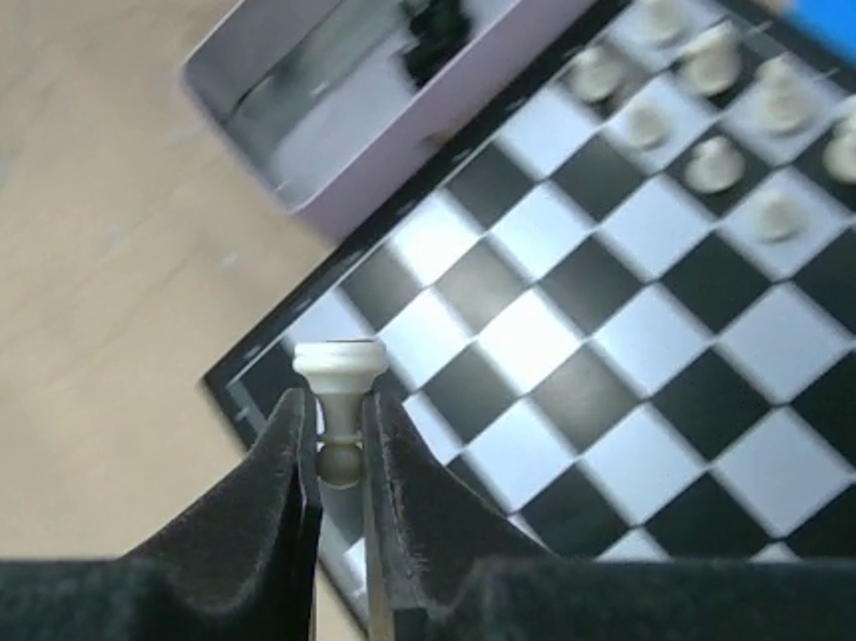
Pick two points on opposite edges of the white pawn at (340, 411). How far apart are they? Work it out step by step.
Real size ≈ 2.3 cm
Edge pixels: (340, 343), (340, 486)
Size in pixels = 486 − 343 = 143 px
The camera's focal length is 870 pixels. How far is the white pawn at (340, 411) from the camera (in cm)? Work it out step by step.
Distance = focal length × real size / size in pixels = 870 × 2.3 / 143 = 14.0 cm
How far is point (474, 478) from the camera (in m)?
0.335
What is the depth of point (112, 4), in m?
0.528
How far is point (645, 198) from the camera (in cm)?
33.5
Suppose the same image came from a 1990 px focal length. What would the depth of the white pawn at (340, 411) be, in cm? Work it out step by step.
Distance = focal length × real size / size in pixels = 1990 × 2.3 / 143 = 32.0 cm
